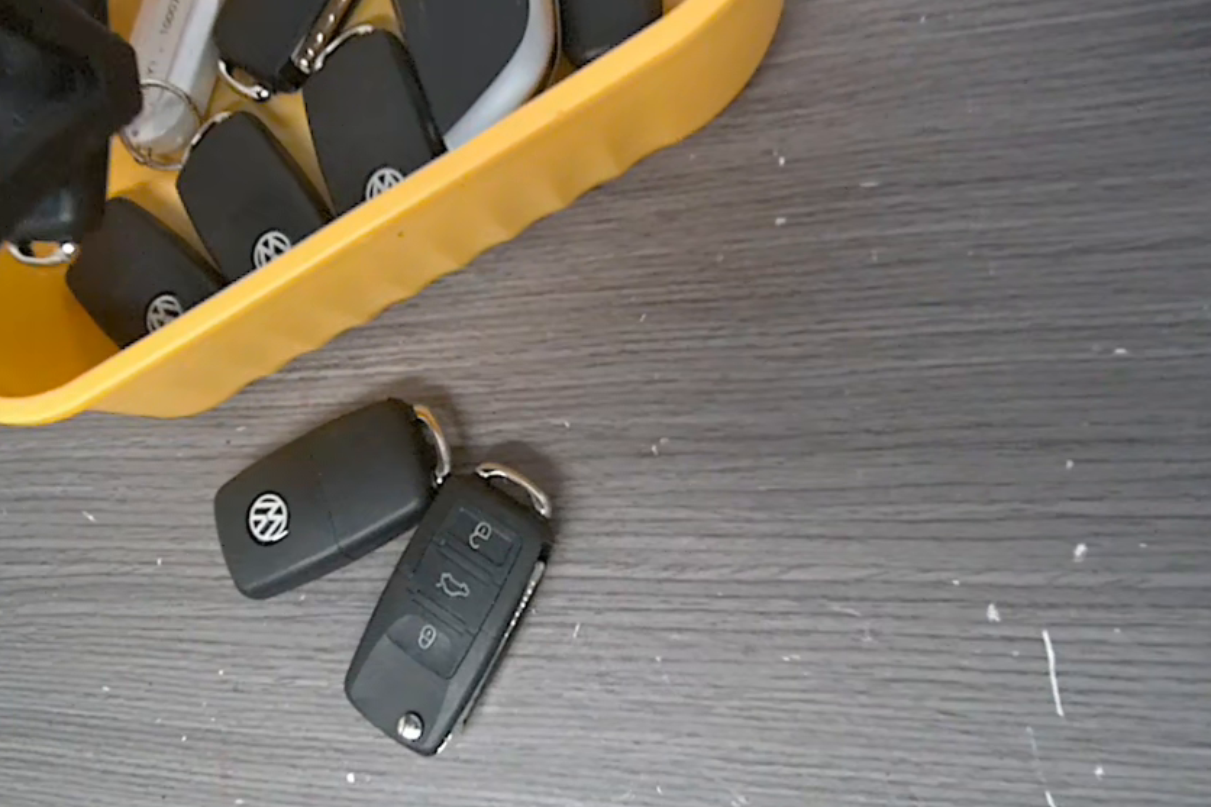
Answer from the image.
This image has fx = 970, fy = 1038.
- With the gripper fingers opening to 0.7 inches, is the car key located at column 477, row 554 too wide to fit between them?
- Yes.
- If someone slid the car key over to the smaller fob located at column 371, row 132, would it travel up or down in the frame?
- Up.
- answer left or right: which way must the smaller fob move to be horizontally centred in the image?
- Right.
